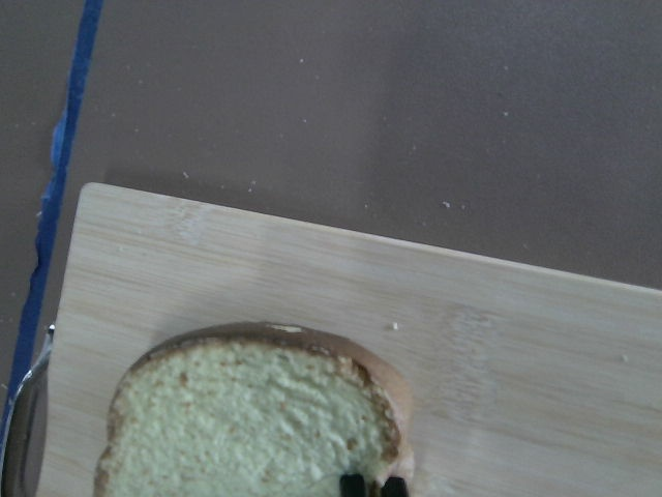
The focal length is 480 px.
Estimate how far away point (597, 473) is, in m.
0.150
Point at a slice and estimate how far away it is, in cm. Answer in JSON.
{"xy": [259, 409], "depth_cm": 15.3}
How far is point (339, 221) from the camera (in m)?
0.188
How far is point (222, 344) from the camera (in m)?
0.157
